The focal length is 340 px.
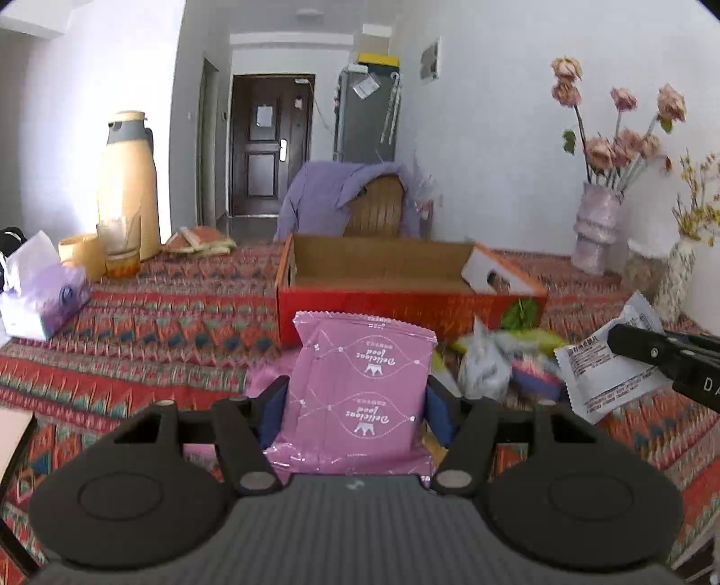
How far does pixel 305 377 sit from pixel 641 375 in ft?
0.685

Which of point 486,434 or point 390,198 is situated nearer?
point 486,434

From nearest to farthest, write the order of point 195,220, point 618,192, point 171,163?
point 618,192 < point 171,163 < point 195,220

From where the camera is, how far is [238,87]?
3.844 metres

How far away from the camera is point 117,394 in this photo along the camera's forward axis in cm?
25.1

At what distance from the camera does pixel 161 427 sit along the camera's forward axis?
74mm

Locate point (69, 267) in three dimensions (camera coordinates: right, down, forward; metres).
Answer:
(-0.430, -0.048, 0.366)

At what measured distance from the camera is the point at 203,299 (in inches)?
17.68

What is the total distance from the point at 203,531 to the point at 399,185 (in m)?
1.361

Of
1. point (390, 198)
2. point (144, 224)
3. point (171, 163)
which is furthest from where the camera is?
point (171, 163)

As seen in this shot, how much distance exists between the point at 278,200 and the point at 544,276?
14.643 feet

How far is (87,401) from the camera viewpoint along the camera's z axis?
232mm

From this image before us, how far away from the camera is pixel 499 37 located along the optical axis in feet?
3.784

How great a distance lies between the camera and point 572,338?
0.420m

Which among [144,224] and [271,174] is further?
[271,174]

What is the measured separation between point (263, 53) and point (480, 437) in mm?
5169

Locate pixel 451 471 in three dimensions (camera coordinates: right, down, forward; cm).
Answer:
(2.0, 3.6, 6.2)

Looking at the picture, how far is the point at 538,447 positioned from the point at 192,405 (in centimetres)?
27.5

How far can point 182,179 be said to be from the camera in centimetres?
268.3

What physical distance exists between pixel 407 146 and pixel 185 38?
224.3cm

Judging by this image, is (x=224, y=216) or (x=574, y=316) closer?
(x=574, y=316)

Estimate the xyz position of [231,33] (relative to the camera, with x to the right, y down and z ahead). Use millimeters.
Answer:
(-1677, -3539, 3193)

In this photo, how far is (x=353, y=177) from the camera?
127.6 centimetres
